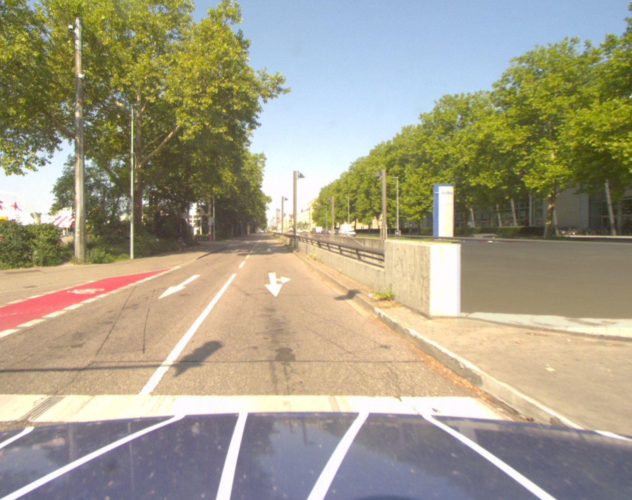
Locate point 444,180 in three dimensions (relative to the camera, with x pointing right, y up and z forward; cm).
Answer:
(1390, 800, 4439)

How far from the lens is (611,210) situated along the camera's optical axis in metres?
48.2

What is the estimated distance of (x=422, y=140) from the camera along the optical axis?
155 ft

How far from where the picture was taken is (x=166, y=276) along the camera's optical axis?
13487mm

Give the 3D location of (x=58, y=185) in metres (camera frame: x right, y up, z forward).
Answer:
(-14.09, 3.46, 16.94)

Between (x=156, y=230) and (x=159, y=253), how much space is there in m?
4.58

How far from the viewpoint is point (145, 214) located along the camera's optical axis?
27108 millimetres

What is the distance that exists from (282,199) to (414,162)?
21.2 meters

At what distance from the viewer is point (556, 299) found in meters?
5.04

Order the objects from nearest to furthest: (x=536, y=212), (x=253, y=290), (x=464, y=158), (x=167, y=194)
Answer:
1. (x=253, y=290)
2. (x=167, y=194)
3. (x=464, y=158)
4. (x=536, y=212)

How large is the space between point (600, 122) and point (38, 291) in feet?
90.5

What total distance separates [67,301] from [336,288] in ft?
22.9

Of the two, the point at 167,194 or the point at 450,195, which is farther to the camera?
the point at 450,195

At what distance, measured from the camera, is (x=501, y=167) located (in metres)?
33.4

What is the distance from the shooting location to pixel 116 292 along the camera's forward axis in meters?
9.55

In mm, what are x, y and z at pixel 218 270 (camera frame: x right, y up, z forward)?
(-4470, -918, 15450)

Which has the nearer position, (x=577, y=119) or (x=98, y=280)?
(x=98, y=280)

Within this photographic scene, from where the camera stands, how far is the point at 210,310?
755cm

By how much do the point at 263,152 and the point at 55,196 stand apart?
127 feet

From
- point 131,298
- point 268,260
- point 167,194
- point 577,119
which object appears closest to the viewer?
point 131,298

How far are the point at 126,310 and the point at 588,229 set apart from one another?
60113 millimetres

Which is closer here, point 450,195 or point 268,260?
point 268,260

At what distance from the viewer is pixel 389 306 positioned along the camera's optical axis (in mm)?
6892
